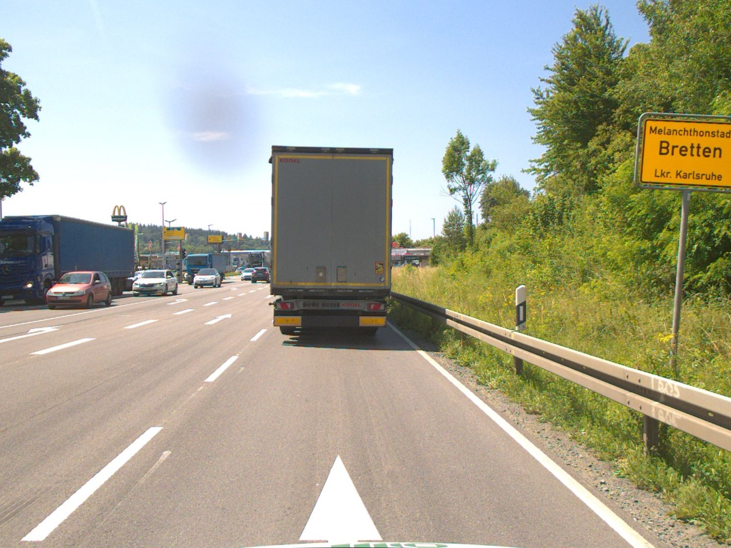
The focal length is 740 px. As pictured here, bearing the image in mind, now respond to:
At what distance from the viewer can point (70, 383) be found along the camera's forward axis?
32.5 feet

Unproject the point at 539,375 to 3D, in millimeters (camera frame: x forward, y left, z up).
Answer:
(9506, -2230, -1243)

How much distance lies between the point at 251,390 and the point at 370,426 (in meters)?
2.73

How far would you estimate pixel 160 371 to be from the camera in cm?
1108

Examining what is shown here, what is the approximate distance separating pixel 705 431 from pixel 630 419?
1634 millimetres

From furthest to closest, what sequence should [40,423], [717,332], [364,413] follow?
[717,332]
[364,413]
[40,423]

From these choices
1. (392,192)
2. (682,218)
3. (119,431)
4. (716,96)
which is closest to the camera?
(119,431)

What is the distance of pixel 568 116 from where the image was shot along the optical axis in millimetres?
36910

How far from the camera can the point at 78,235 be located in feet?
124

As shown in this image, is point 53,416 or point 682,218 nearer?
point 53,416

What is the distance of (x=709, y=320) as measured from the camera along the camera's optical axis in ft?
34.7

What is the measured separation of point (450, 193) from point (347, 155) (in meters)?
34.3

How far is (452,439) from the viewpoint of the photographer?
270 inches

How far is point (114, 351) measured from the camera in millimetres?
13967

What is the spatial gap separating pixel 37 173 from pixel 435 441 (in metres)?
38.7

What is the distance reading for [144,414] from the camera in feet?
25.5

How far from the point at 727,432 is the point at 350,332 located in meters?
14.3

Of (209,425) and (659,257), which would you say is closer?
(209,425)

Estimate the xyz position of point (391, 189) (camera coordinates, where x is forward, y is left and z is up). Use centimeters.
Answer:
(1533, -54, 168)

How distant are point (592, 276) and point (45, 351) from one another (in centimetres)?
1498

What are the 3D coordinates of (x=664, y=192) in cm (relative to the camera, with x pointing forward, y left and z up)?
(754, -303, 79)

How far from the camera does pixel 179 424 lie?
7439 millimetres
